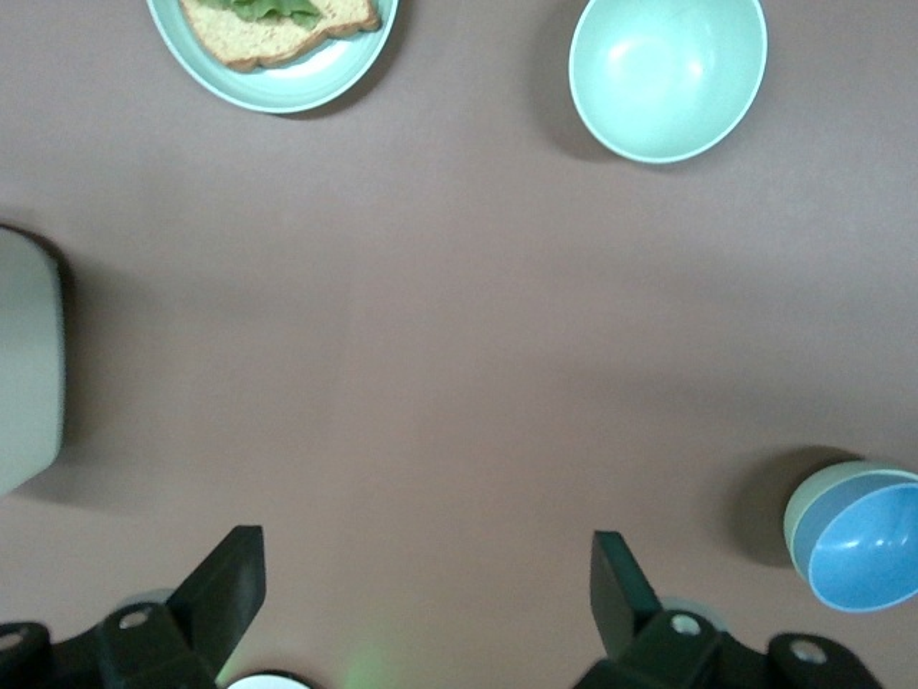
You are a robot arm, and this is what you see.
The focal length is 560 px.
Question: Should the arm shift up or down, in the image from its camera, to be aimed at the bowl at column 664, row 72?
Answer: up

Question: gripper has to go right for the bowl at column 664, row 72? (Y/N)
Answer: Y

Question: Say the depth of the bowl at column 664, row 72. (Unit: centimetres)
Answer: roughly 42.6cm

